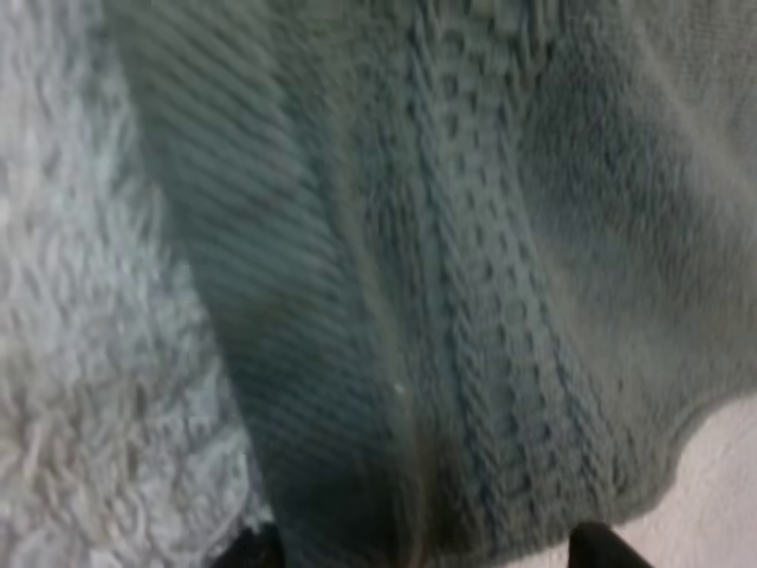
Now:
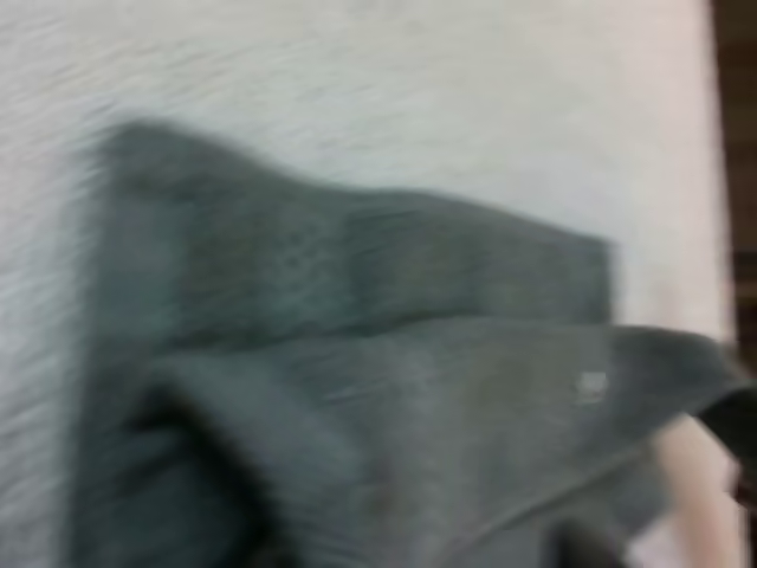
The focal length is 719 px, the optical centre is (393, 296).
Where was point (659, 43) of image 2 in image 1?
out of view
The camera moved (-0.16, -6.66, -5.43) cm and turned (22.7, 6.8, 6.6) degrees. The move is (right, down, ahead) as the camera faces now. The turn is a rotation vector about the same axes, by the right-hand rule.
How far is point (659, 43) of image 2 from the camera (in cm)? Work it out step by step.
In image 1: out of view, so can't triangulate
Depth ≈ 42.3 cm
